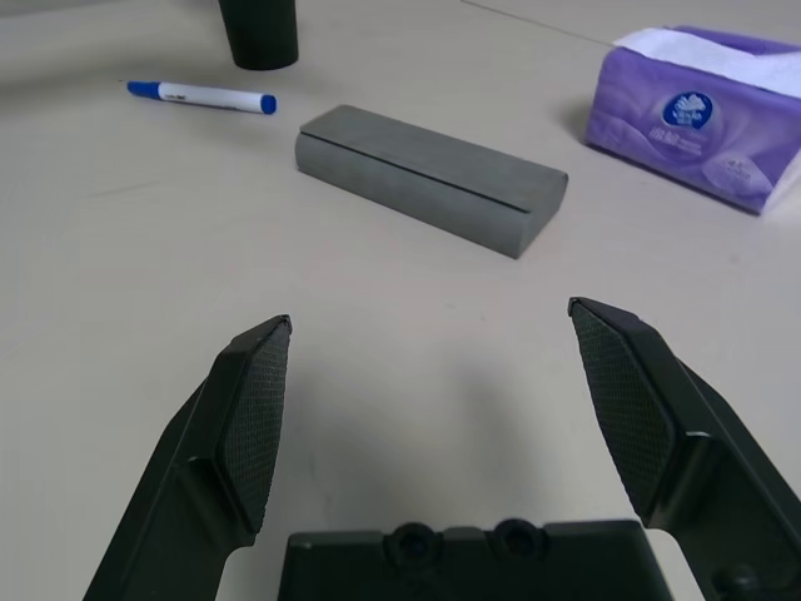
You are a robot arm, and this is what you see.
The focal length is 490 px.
From this vantage point, how far off is the case near <432, 173>? I need it in centimeters. Roughly is fine. Spell it out. (Use "absent" if it's out of view.)

Twenty-seven centimetres.

is there a tissue box here
Yes or no?

Yes.

Where in the image can you see the marker? (Use "absent" if it's out of view.)

<199, 97>

